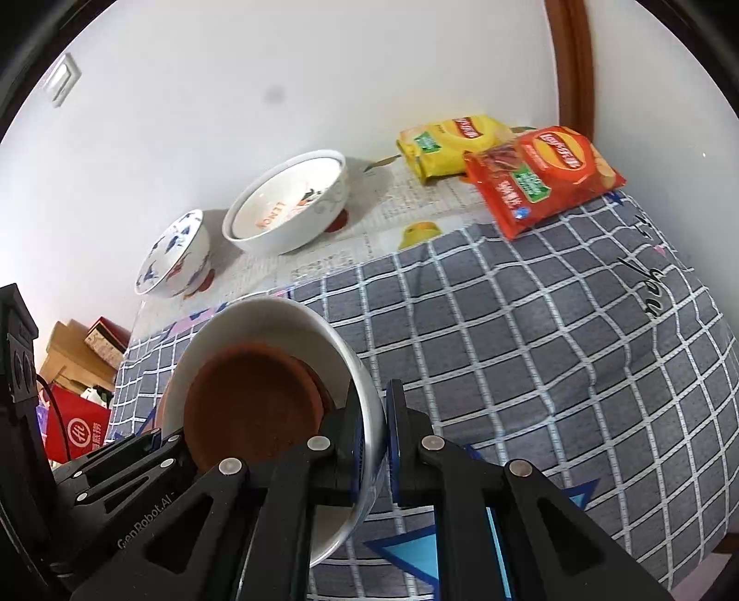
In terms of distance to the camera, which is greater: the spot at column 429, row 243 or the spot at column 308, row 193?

the spot at column 308, row 193

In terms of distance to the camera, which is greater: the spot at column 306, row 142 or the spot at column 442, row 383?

the spot at column 306, row 142

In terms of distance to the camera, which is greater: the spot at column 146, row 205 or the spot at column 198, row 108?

the spot at column 146, row 205

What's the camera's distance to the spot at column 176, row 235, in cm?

44.0 centimetres

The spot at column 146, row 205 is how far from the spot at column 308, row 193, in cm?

34.5 centimetres

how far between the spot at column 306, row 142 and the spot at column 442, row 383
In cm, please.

41.4 centimetres

